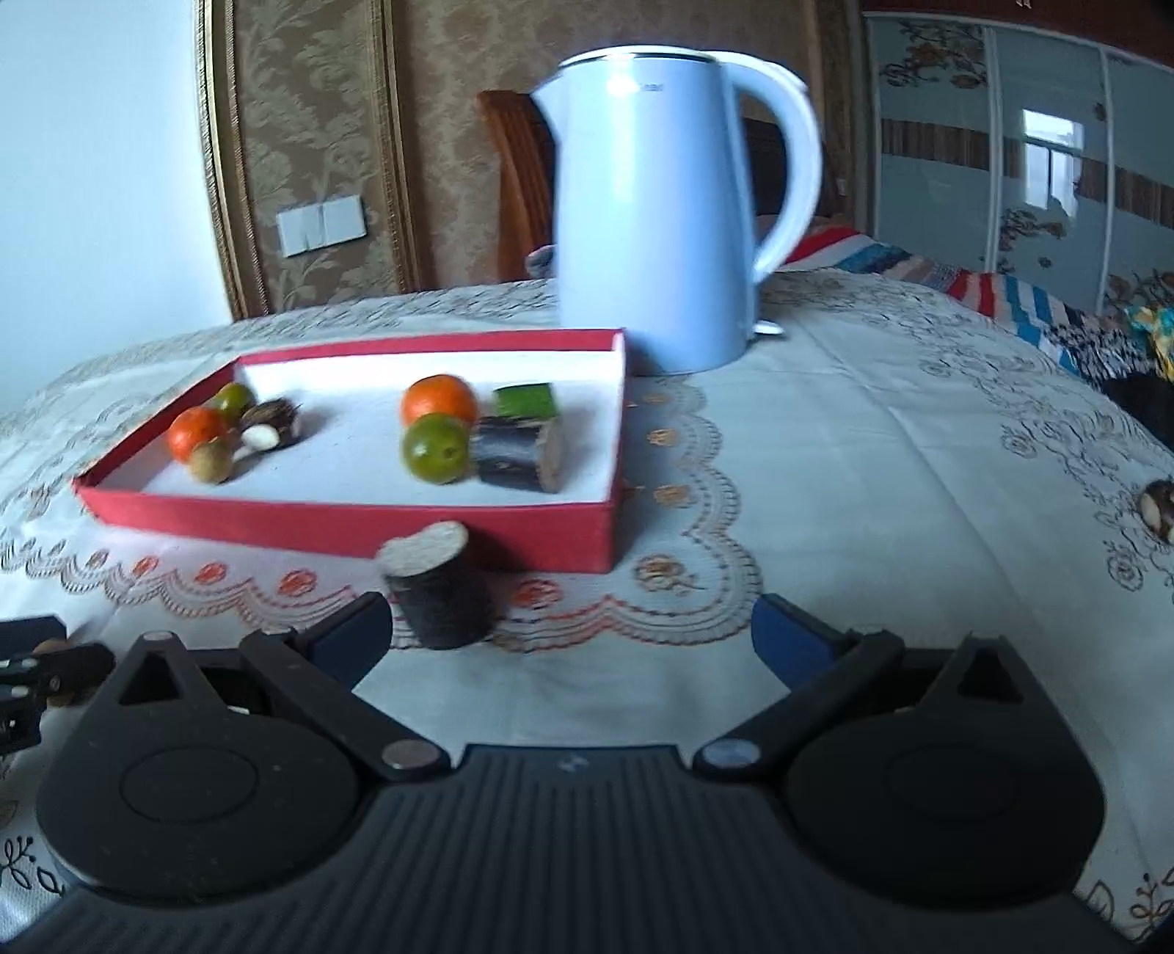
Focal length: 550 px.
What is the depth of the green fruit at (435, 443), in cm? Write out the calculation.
Real size ≈ 3.3 cm
Edge pixels: (434, 483), (436, 413)
Size in the image = sqrt((436 - 434)^2 + (483 - 413)^2) = 70 px
Depth = focal length * real size / size in the image = 550 * 3.3 / 70 = 25.9 cm
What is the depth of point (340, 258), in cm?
99.7
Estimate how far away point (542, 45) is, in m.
1.127
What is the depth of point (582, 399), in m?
0.335
